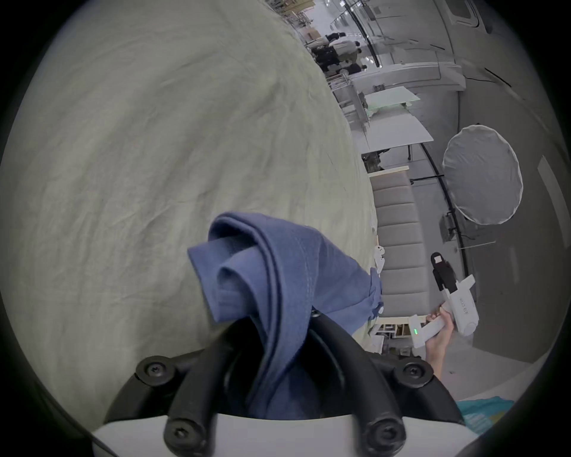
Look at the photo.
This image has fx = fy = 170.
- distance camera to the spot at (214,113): 9.7 cm
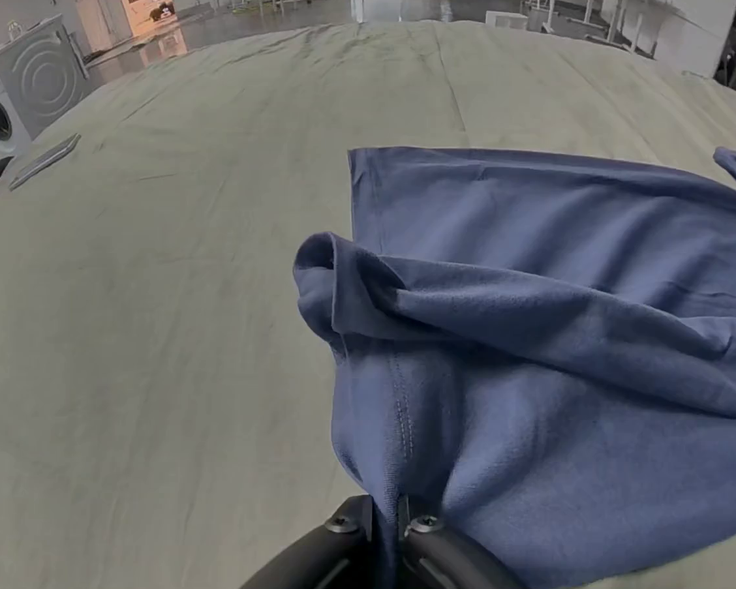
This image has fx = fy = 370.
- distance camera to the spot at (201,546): 14.3 cm
